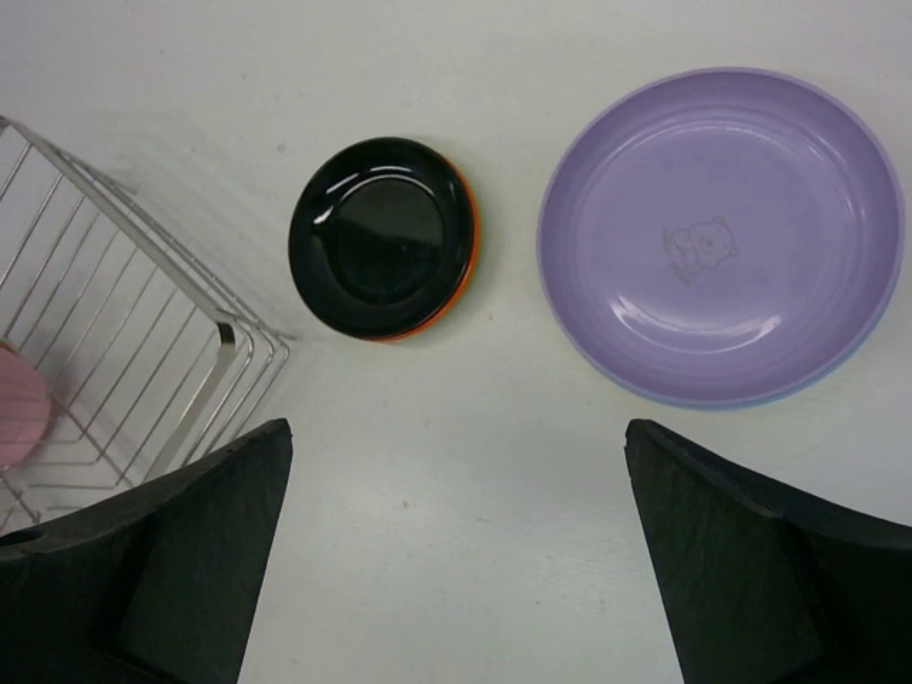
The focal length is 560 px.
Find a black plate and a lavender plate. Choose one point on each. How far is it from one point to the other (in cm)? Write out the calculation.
Black plate: pixel (386, 235), depth ≈ 42.3 cm
Lavender plate: pixel (720, 235), depth ≈ 34.7 cm
Gap across the image ≈ 21.8 cm
Depth gap = 42.3 − 34.7 = 7.6 cm
Distance = √(gap across the image² + depth gap²) = √(21.8² + 7.6²) = 23.1 cm
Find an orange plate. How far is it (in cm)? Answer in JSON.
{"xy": [473, 250], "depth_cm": 39.0}
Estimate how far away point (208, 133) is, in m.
0.502
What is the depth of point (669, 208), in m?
0.356
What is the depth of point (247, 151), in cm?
48.7
